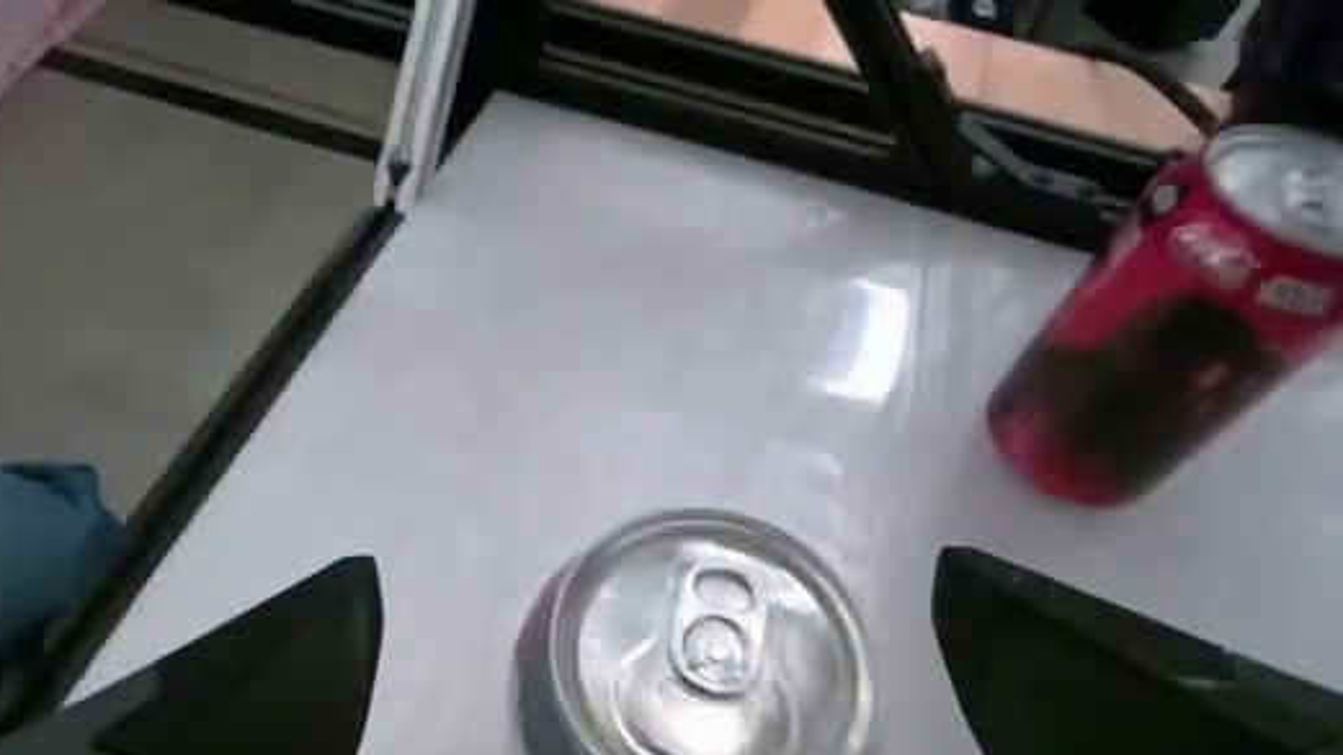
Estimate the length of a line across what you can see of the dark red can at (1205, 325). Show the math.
Physical span ≈ 6.6 cm
Edges: (1127, 224), (1262, 397)
Span in pixels = √((1262 - 1127)² + (397 - 224)²) = 219 px
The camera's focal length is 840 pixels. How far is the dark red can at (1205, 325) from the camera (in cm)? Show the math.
Distance from the camera = focal length · physical span / span in pixels = 840 · 6.6 / 219 = 25.3 cm
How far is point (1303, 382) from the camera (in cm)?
36.9
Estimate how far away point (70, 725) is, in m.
0.07
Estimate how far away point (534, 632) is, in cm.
14.1
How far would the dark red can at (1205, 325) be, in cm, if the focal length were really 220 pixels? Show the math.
Distance from the camera = focal length · physical span / span in pixels = 220 · 6.6 / 219 = 6.6 cm
